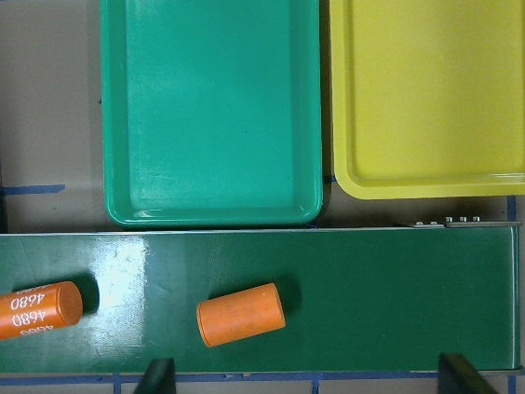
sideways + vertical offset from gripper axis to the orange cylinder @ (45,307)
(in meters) 0.240 left / 0.071 down
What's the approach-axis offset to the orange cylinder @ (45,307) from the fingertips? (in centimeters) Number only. 26.7
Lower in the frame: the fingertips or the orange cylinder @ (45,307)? the fingertips
